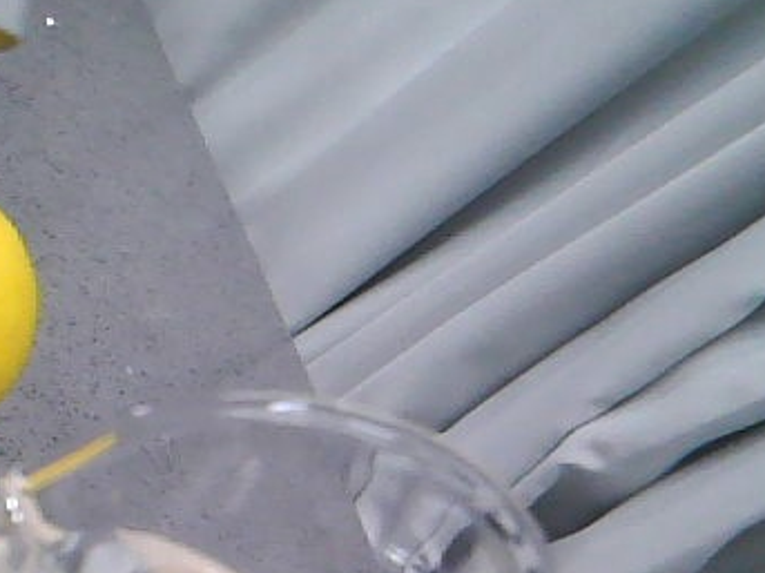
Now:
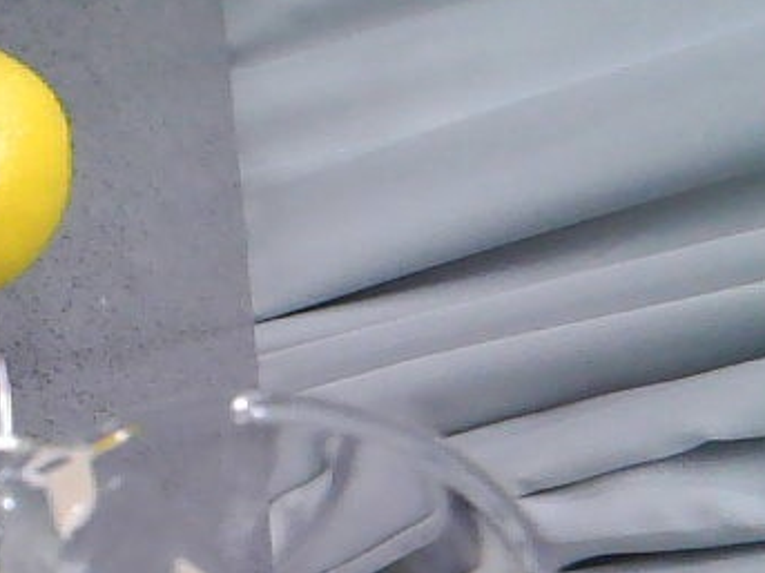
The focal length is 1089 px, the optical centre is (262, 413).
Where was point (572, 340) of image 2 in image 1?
[598, 245]
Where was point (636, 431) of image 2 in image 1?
[692, 312]
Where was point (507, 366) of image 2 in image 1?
[544, 293]
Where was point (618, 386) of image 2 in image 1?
[662, 274]
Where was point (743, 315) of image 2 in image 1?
[761, 160]
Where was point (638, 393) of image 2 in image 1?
[683, 274]
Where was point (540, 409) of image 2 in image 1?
[593, 322]
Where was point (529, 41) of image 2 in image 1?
out of view
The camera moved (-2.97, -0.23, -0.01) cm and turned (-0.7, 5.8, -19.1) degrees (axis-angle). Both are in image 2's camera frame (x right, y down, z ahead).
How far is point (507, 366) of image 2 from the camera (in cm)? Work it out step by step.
In image 1: (544, 293)
Lens distortion: small
Without the rotation = (544, 293) rotated by (0.7, -5.8, 19.1) degrees = (456, 361)
Shift in x = 456 − 507 = -51 px
Pixels from centre = 456 − 262 = 194 px
Depth = (focal length × move right − pixels from centre × move ahead) / shift = (1089 × (-2.97) − 194 × (-0.01)) / (-51) = (-3234.33 − (-1.94)) / (-51) = -3232.39 / (-51) = 63.4 cm
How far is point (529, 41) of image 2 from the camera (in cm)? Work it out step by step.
In image 1: out of view, so can't triangulate
Depth ≈ 70.9 cm
